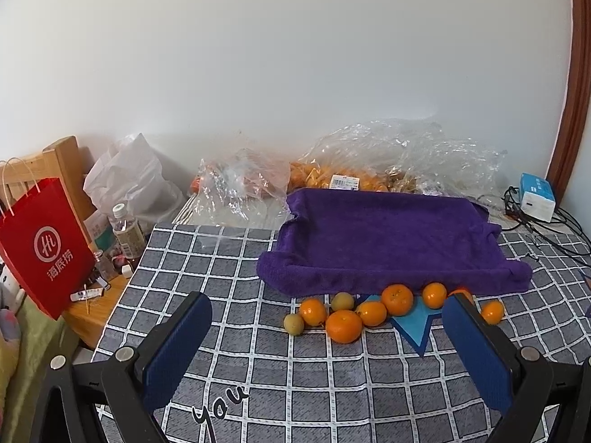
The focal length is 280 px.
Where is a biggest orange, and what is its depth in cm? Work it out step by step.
Location: (343, 327)
Edge pixels: (325, 327), (363, 327)
Size in the image = 363 − 325 = 38 px
Real size ≈ 4.1 cm
Distance from the camera = focal length × real size / size in the image = 280 × 4.1 / 38 = 30.2 cm
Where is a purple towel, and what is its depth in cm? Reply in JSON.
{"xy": [390, 241], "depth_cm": 44.1}
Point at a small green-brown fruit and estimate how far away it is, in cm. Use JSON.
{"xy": [294, 323], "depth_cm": 29.4}
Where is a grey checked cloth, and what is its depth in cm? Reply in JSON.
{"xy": [341, 393], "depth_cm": 23.6}
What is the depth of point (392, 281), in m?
0.339
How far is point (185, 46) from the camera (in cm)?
49.7
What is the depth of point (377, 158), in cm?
58.4
